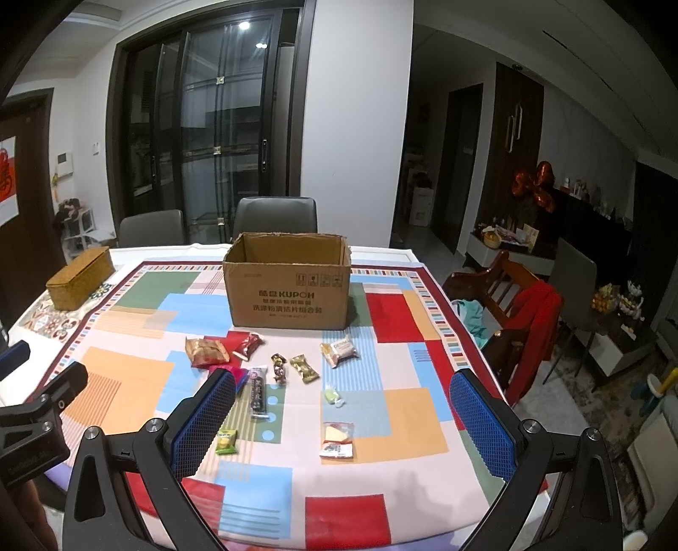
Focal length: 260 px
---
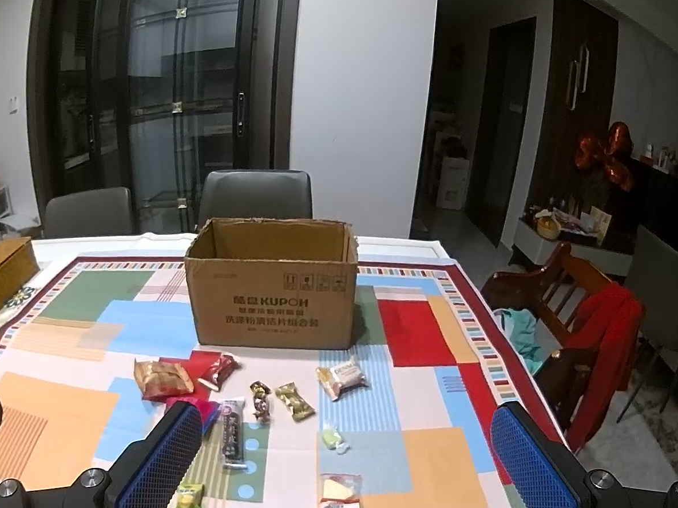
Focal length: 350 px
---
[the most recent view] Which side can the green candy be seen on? left
